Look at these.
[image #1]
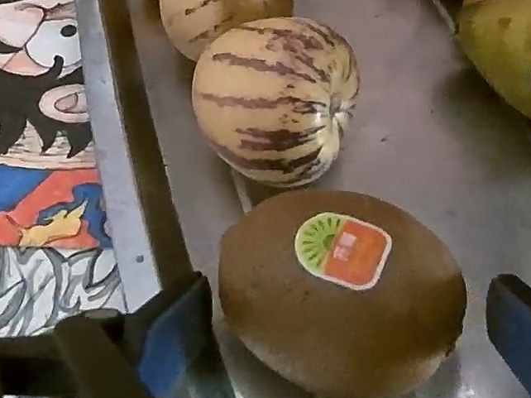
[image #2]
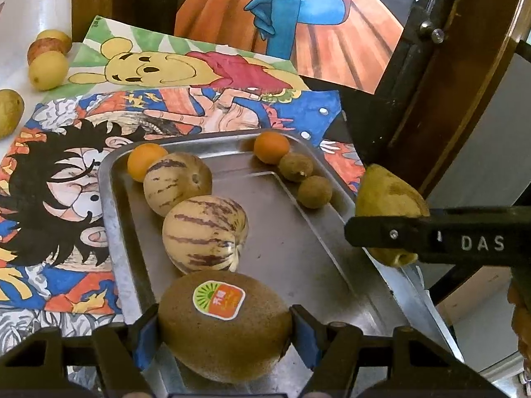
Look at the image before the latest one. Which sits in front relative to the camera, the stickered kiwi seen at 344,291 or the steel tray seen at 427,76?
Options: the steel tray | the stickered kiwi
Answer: the stickered kiwi
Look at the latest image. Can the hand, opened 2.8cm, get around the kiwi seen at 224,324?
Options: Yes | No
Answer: No
